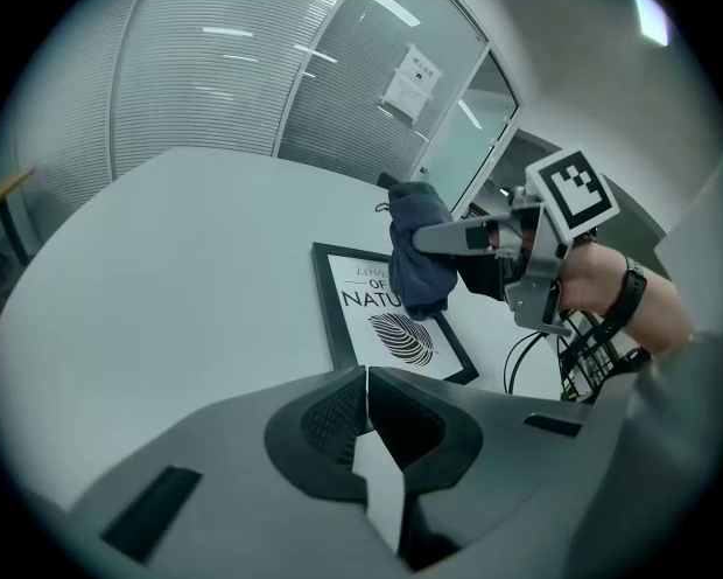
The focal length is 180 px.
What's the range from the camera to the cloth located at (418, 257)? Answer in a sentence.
Relative to the camera, the cloth located at (418, 257) sits at a depth of 0.185 meters.
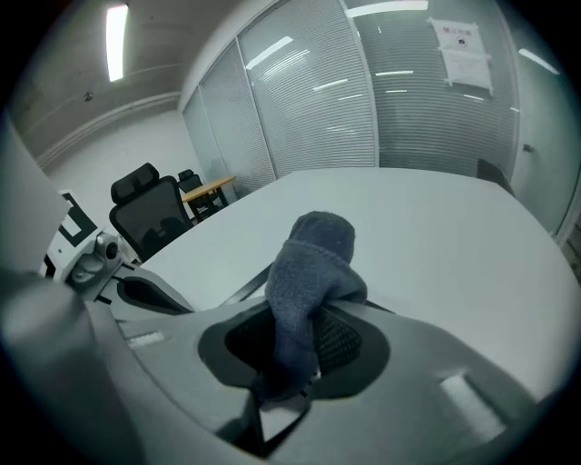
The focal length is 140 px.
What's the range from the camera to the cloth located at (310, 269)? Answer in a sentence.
Relative to the camera, the cloth located at (310, 269) sits at a depth of 0.083 meters.
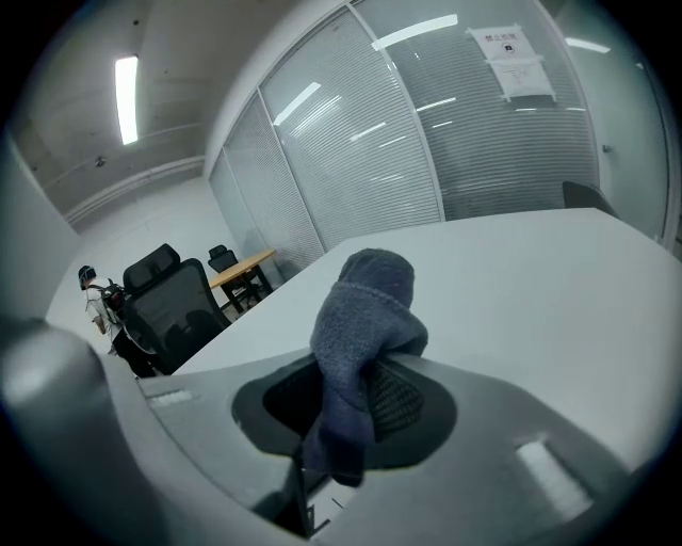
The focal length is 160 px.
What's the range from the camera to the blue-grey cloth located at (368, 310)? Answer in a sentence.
Relative to the camera, the blue-grey cloth located at (368, 310) sits at a depth of 0.084 meters.
